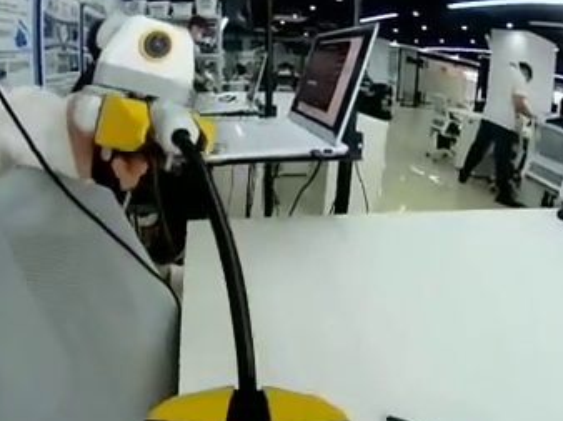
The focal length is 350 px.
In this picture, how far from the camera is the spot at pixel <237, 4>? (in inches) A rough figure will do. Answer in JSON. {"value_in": 53}
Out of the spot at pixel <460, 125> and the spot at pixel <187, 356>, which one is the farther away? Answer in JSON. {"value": "spot at pixel <460, 125>"}
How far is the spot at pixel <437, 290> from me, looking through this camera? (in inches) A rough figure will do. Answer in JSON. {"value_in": 19}
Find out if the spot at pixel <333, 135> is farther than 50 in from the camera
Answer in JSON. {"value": false}
